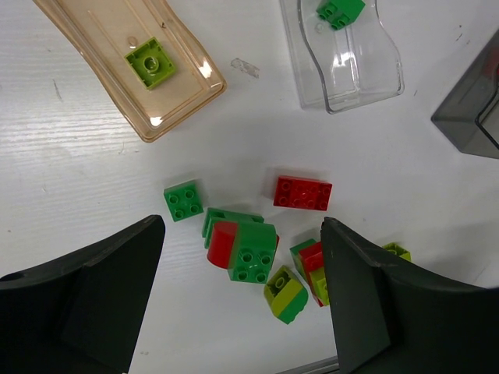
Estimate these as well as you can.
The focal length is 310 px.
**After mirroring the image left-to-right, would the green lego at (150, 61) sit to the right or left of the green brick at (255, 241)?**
right

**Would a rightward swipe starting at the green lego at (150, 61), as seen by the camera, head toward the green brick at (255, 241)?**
yes

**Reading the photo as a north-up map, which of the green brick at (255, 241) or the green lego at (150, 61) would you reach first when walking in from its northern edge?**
the green lego

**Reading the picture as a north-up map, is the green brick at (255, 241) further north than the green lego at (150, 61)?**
no

